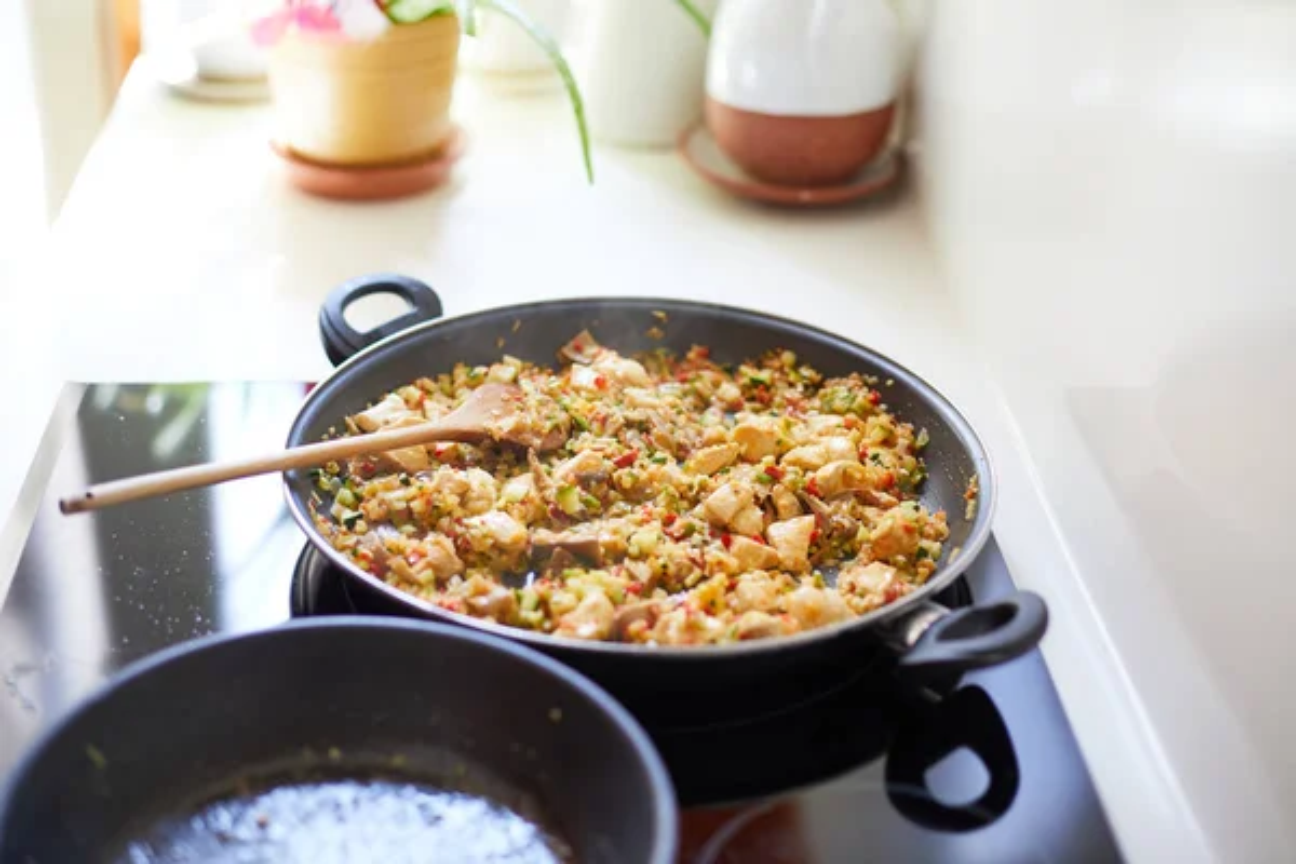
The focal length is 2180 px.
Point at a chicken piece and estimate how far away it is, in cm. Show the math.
Position in the image: (394, 456)
Endpoints: (355, 474), (422, 422)
Apparent size = √((422 − 355)² + (474 − 422)²) = 85 px
Real size ≈ 4.1 cm
Distance = focal length × real size / apparent size = 2180 × 4.1 / 85 = 105.2 cm
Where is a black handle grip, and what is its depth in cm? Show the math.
Position in the image: (979, 636)
Endpoints: (899, 666), (1046, 612)
Apparent size = √((1046 − 899)² + (666 − 612)²) = 157 px
Real size ≈ 6.3 cm
Distance = focal length × real size / apparent size = 2180 × 6.3 / 157 = 87.5 cm
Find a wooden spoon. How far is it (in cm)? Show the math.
Position in the image: (456, 424)
Endpoints: (59, 502), (564, 415)
Apparent size = √((564 − 59)² + (502 − 415)²) = 512 px
Real size ≈ 24.9 cm
Distance = focal length × real size / apparent size = 2180 × 24.9 / 512 = 106.0 cm
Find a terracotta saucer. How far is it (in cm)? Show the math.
Position in the image: (785, 195)
Endpoints: (685, 160), (888, 186)
Apparent size = √((888 − 685)² + (186 − 160)²) = 205 px
Real size ≈ 13.1 cm
Distance = focal length × real size / apparent size = 2180 × 13.1 / 205 = 139.3 cm
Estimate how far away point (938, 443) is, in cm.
106.3
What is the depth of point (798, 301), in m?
1.269
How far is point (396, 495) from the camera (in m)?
1.022
